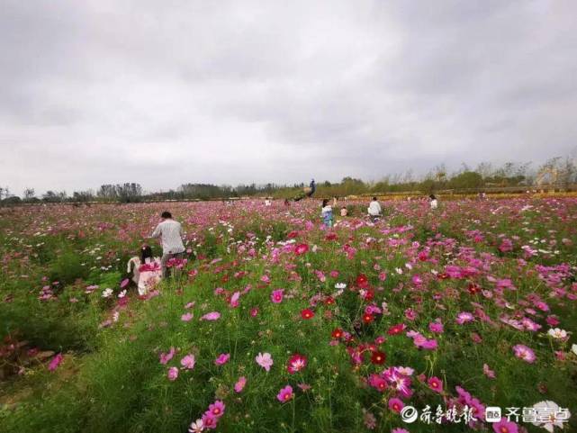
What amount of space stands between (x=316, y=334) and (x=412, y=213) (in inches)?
379

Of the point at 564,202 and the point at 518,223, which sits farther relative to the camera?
the point at 564,202

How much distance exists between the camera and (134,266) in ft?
18.9

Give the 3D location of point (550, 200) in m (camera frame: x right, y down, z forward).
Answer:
(12.08, -0.75, 11.20)

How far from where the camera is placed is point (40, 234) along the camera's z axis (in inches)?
344

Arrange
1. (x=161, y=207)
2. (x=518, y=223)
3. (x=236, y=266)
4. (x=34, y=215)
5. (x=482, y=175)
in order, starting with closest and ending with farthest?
(x=236, y=266) < (x=518, y=223) < (x=34, y=215) < (x=161, y=207) < (x=482, y=175)

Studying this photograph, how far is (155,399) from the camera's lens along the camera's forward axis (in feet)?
5.80

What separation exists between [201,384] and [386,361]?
1464mm

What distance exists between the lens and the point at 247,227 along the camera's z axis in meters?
8.21

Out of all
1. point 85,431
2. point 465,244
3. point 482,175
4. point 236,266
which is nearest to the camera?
point 85,431

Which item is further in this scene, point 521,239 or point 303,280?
point 521,239

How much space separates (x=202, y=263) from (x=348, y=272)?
8.02 ft

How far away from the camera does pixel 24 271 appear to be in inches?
222

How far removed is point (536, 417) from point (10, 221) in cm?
1889

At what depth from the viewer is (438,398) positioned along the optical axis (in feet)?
5.18

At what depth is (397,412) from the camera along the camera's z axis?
1331 mm

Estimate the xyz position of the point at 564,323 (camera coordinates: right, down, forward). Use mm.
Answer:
(2639, 1023, 2318)

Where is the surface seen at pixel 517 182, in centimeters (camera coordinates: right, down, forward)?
(2526, -378, 2681)

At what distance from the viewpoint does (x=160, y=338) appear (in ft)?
7.52

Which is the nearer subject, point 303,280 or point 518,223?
point 303,280

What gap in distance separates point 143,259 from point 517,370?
6068 mm

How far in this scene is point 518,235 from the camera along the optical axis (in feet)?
20.7

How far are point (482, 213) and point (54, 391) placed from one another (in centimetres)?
1160
